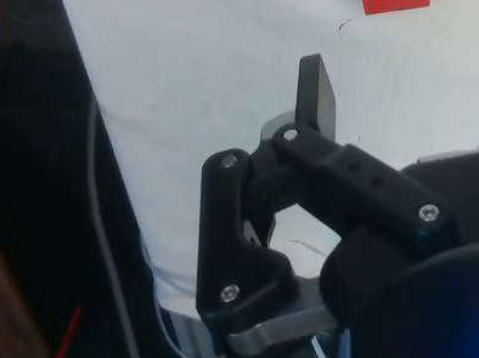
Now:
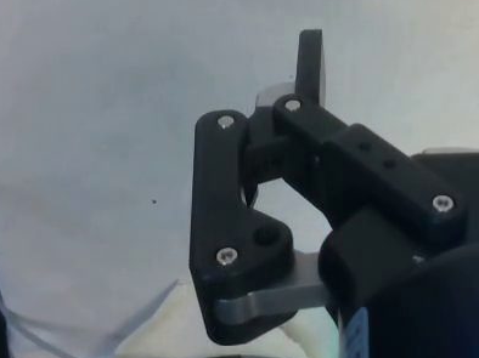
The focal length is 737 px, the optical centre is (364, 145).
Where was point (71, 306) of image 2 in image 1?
[195, 260]
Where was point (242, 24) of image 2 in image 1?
[283, 53]
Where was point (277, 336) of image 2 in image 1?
hidden
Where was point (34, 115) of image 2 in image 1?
[162, 124]
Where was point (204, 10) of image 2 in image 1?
[259, 46]
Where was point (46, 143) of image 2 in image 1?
[171, 142]
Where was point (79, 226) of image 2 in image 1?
[196, 199]
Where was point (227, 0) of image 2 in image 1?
[272, 39]
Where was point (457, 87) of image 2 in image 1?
[430, 82]
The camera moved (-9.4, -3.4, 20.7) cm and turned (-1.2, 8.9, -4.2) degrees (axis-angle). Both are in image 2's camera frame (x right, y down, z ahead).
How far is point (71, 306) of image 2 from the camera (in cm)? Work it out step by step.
In image 1: (195, 260)
Lens distortion: small
Corrected for the turn = (195, 260) rotated by (1.2, -8.9, 4.2) degrees = (62, 232)
Shift in y = 232 - 306 = -74 px
Pixels from centre = 232 - 145 = 87 px
Depth = (focal length * move down - pixels from centre * move ahead) / shift = (737 * (-3.4) - 87 * 20.7) / (-74) = (-2505.8 - 1800.9) / (-74) = -4306.7 / (-74) = 58.2 cm
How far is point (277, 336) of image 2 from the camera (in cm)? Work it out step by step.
In image 1: hidden, so can't triangulate
Depth by eye: about 57.8 cm
